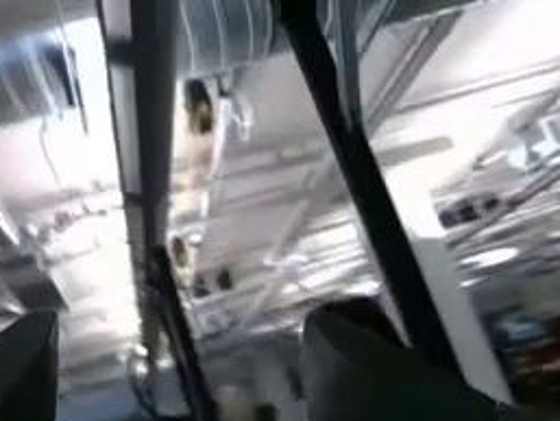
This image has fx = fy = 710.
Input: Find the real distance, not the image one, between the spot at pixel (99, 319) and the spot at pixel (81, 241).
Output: 108 centimetres
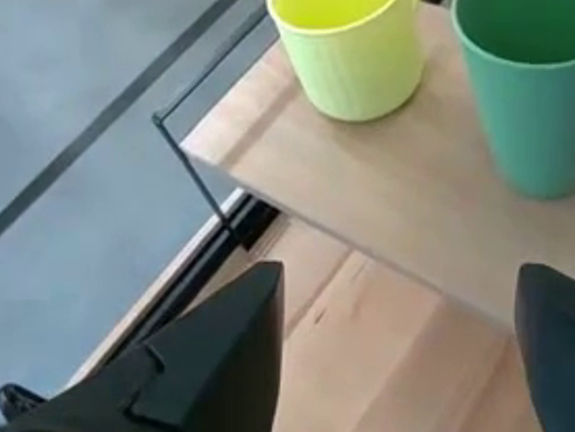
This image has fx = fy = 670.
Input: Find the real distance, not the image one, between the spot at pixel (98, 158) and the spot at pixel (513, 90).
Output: 189 centimetres
